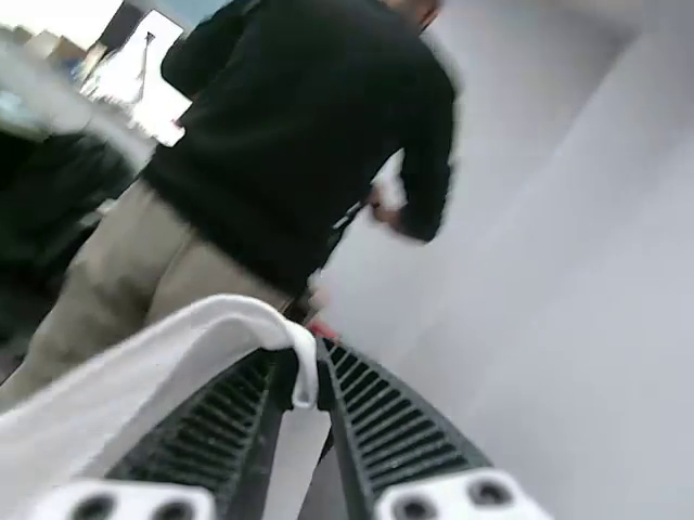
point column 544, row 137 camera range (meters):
1.55
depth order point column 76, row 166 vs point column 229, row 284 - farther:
point column 76, row 166
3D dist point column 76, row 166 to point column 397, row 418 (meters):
1.76
